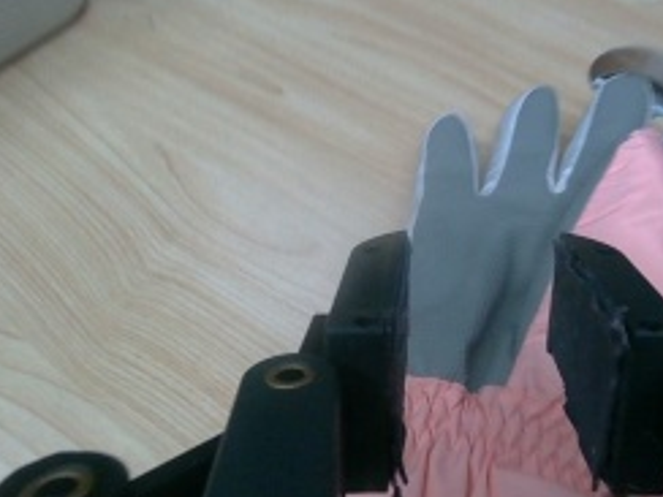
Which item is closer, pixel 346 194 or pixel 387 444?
pixel 387 444

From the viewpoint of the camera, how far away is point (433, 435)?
155mm

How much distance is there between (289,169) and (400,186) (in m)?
0.05

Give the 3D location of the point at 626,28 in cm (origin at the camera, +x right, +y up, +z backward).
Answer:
(15.3, 11.5, -28.9)

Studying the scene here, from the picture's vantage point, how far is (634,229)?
167 mm

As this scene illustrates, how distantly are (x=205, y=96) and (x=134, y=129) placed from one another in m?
0.04

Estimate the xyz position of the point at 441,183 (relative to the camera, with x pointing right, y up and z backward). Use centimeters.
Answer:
(4.2, 2.5, -21.9)

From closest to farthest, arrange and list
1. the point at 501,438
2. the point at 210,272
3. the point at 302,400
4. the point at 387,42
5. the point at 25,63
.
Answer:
1. the point at 302,400
2. the point at 501,438
3. the point at 210,272
4. the point at 387,42
5. the point at 25,63

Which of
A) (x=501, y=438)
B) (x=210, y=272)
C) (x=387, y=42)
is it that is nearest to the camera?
(x=501, y=438)

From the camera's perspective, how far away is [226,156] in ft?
0.91

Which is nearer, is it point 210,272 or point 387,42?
point 210,272

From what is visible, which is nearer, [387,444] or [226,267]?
[387,444]

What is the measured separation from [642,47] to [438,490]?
249mm

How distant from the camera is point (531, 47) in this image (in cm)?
29.0

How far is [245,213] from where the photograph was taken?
0.846 ft

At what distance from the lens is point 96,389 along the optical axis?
22.4 cm

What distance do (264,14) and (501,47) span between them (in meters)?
0.13

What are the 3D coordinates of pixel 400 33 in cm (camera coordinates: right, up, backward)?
(3.7, 11.2, -30.8)

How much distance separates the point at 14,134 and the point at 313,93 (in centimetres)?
14.1

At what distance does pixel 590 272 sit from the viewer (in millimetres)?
83

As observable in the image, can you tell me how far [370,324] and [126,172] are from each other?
9.00 inches

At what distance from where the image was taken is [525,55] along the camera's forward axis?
28.7 cm

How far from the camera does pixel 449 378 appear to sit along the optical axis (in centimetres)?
16.5
